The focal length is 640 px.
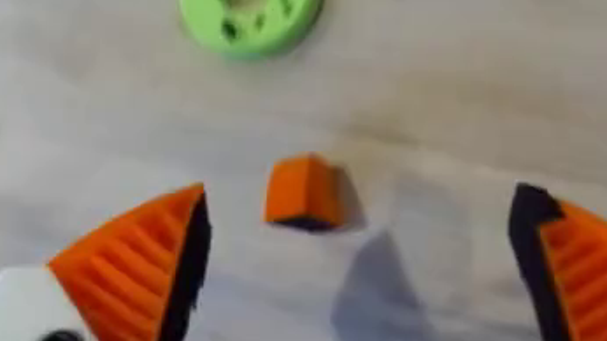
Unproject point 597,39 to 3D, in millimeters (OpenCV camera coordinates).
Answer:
(167, -74, 354)

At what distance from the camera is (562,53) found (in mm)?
357

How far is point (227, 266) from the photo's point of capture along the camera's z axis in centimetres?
38.7

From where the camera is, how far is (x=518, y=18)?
368 millimetres

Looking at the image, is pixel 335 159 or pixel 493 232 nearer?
pixel 493 232

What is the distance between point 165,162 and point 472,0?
0.697ft

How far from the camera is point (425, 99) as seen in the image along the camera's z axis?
0.37 m

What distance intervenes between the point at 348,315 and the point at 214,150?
0.13 meters

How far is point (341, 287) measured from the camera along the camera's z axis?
367 mm

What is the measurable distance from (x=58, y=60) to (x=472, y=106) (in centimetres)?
27.6

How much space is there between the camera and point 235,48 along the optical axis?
392 mm

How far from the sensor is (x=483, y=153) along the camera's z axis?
35.9 cm

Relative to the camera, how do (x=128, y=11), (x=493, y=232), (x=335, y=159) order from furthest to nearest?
(x=128, y=11), (x=335, y=159), (x=493, y=232)

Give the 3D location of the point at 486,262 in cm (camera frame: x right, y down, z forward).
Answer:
(10.1, 5.1, 34.7)

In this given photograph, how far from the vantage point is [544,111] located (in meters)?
0.35

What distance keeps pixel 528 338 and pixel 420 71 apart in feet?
0.54

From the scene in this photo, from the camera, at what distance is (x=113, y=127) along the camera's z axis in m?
0.42

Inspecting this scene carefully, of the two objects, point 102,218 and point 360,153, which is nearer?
point 360,153

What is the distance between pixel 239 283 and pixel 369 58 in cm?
15.5

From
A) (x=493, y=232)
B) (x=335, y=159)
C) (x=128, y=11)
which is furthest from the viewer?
(x=128, y=11)

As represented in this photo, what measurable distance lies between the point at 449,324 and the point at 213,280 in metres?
0.14

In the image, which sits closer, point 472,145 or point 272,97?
point 472,145

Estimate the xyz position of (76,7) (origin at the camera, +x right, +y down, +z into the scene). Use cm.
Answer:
(-15.3, -11.0, 45.0)
